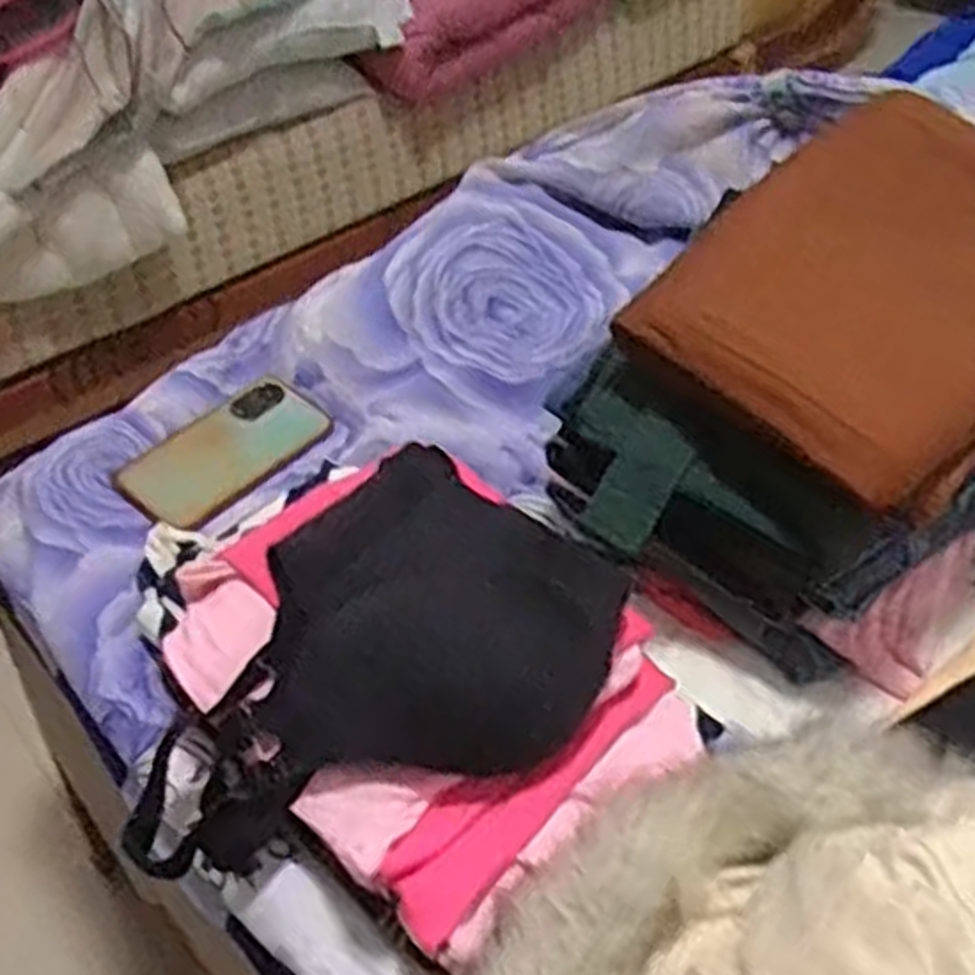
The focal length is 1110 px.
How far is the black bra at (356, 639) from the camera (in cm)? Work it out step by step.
Opposite edges: (412, 444), (178, 876)
Actual size ≈ 25.5 cm
Size in the image = sqrt((412 - 178)^2 + (876 - 444)^2) = 491 px
Depth = focal length * actual size / size in the image = 1110 * 25.5 / 491 = 57.6 cm
